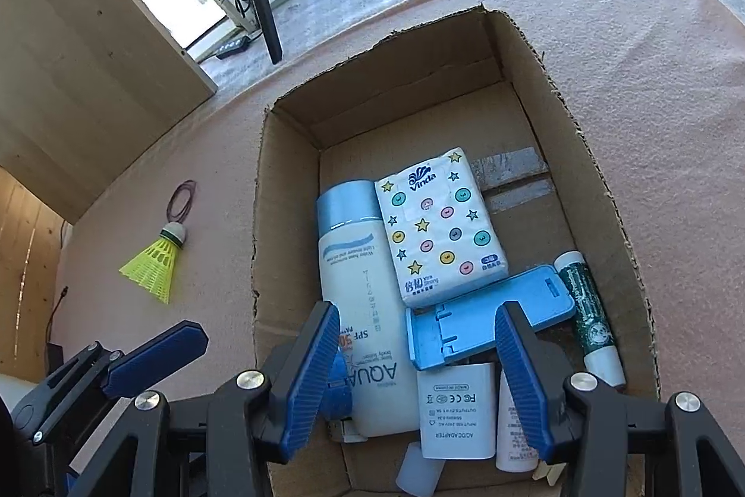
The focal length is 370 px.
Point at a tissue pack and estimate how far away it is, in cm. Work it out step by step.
Position in the image: (444, 231)
Endpoints: (390, 247), (487, 210)
Size in the image = √((487 − 390)² + (247 − 210)²) = 104 px
Physical size ≈ 5.1 cm
Depth = focal length × physical size ÷ size in the image = 370 × 5.1 ÷ 104 = 18.1 cm
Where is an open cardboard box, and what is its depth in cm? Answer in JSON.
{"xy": [587, 159], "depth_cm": 13.4}
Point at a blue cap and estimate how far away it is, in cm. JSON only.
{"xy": [348, 206], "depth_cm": 20.1}
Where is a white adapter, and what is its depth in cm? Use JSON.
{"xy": [457, 409], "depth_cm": 14.4}
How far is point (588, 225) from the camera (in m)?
0.15
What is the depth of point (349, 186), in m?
0.21
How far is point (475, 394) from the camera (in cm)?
14.4
